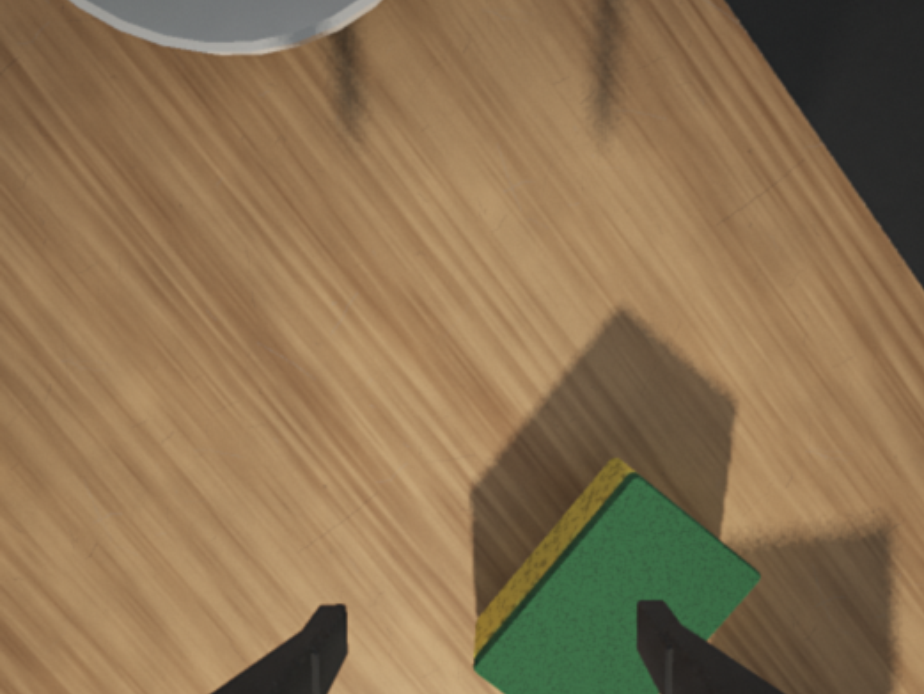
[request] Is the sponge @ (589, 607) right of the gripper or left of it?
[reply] Right
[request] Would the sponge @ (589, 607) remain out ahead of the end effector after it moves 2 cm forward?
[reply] Yes
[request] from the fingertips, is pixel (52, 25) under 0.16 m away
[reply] No
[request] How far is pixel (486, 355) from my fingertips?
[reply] 10.6 cm
